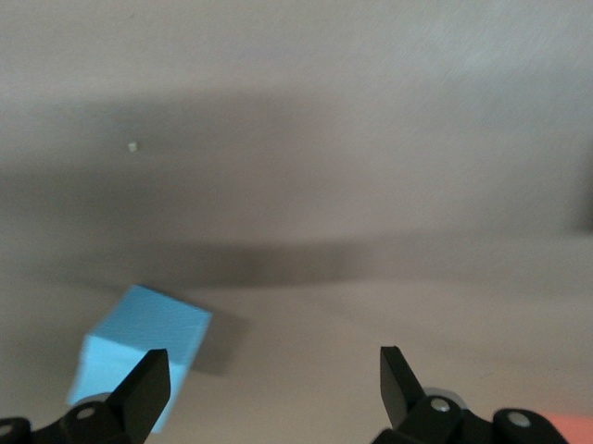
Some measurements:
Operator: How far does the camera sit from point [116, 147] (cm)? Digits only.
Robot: 22.5
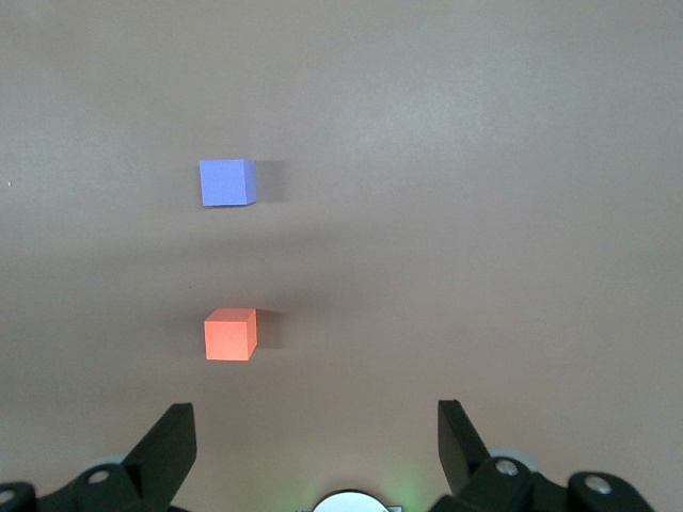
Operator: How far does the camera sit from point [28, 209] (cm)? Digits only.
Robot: 62.5
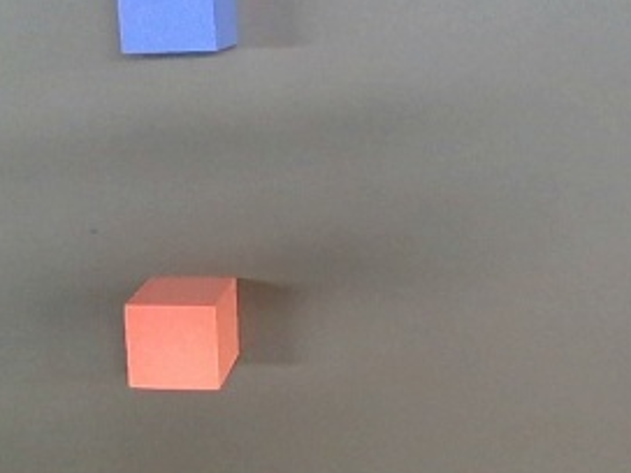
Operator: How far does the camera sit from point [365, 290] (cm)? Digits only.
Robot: 65.8
